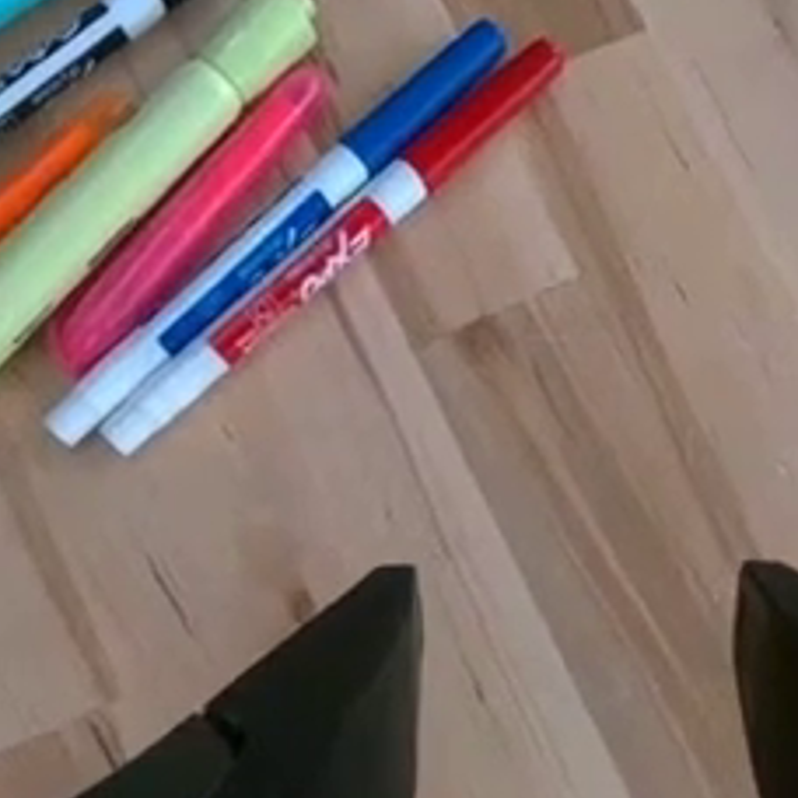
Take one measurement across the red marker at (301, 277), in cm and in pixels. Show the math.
True size ≈ 13.9 cm
Edge pixels: (114, 447), (556, 49)
Apparent size = sqrt((556 - 114)^2 + (447 - 49)^2) = 595 px
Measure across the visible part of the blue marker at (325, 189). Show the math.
True size ≈ 13.8 cm
Edge pixels: (60, 437), (498, 29)
Apparent size = sqrt((498 - 60)^2 + (437 - 29)^2) = 599 px
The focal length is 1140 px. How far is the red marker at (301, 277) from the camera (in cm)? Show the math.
Depth = focal length * true size / apparent size = 1140 * 13.9 / 595 = 26.6 cm
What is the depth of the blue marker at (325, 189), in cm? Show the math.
Depth = focal length * true size / apparent size = 1140 * 13.8 / 599 = 26.3 cm
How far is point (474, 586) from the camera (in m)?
0.26
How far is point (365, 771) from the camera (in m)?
0.08
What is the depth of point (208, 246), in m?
0.26
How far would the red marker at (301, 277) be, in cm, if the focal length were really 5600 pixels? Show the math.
Depth = focal length * true size / apparent size = 5600 * 13.9 / 595 = 130.8 cm
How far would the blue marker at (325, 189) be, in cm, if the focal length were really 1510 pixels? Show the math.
Depth = focal length * true size / apparent size = 1510 * 13.8 / 599 = 34.8 cm
